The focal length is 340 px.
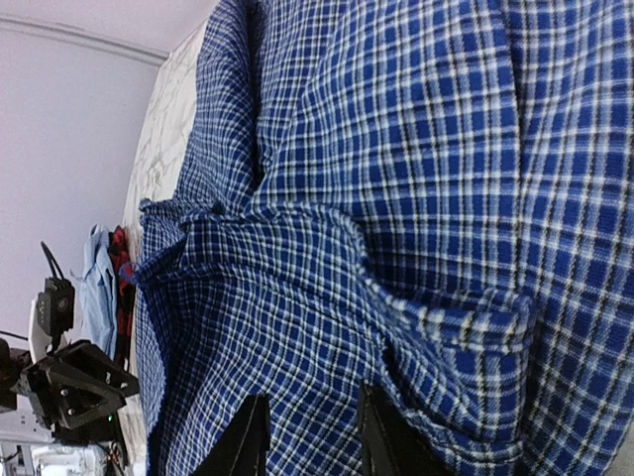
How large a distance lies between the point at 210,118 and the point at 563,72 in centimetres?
19.7

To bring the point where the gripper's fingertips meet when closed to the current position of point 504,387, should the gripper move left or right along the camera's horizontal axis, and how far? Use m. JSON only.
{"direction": "right", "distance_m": 0.042}

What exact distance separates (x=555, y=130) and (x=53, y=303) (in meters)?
0.36

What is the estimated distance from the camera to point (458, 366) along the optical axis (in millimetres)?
67

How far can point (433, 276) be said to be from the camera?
9.3cm

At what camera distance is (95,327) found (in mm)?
429

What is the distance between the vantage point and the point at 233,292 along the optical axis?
0.553 ft

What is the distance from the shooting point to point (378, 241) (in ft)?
0.35

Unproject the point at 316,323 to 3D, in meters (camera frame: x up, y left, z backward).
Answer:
(-0.033, -0.003, -0.125)

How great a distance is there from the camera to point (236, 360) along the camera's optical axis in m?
0.16

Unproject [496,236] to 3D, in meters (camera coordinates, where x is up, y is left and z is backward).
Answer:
(0.000, -0.048, -0.078)

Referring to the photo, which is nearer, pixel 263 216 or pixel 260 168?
pixel 263 216

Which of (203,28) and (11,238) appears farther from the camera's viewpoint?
(11,238)

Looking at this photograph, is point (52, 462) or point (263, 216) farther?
point (52, 462)

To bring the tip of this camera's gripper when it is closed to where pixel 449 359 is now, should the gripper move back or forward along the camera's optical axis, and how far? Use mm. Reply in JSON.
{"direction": "back", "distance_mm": 25}

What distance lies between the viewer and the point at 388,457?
0.07m

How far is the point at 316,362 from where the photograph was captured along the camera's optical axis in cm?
12.1

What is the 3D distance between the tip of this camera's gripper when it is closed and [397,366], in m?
0.03

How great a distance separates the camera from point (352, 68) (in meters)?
0.11

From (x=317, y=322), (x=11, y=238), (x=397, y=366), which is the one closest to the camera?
(x=397, y=366)

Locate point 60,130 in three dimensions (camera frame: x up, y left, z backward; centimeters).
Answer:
(22.0, 51.8, -56.0)

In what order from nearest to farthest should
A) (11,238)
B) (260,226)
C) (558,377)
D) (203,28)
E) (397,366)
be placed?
(558,377) → (397,366) → (260,226) → (203,28) → (11,238)

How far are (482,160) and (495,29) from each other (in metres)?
0.04

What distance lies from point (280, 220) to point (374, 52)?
0.240ft

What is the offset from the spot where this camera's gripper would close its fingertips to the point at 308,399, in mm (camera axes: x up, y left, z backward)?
(-10, 1, -25)

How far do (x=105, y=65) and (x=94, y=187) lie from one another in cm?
26.8

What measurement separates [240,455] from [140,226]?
0.43 metres
